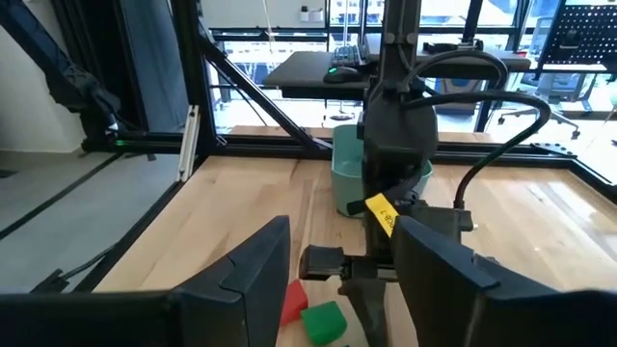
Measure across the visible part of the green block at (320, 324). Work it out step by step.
Actual span ~ 3.9 cm
Edge pixels: (306, 330), (344, 316)
Apparent span = sqrt((344 - 306)**2 + (330 - 316)**2) = 40 px
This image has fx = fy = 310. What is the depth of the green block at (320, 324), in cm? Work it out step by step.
Depth = focal length * actual span / apparent span = 310 * 3.9 / 40 = 30.2 cm
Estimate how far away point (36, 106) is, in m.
2.40
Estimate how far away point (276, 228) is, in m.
0.09
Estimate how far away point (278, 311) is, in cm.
8.8
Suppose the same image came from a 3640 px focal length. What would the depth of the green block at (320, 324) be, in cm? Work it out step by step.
Depth = focal length * actual span / apparent span = 3640 * 3.9 / 40 = 354.9 cm
